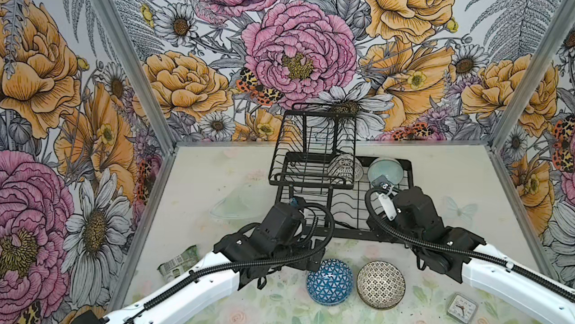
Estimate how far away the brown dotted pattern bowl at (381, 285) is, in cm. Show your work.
Opposite edges: (356, 285), (406, 285)
Physical span ~ 12.2 cm
Span in the image = 406 - 356 = 50 px
Focal length ~ 340 px
Depth = focal length * physical span / span in the image = 340 * 12.2 / 50 = 83.0 cm
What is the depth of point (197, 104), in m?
1.150
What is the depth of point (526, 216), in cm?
110.3
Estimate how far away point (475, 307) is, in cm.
84.6
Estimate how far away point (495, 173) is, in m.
1.168
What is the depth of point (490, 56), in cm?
102.4
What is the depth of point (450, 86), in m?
1.105
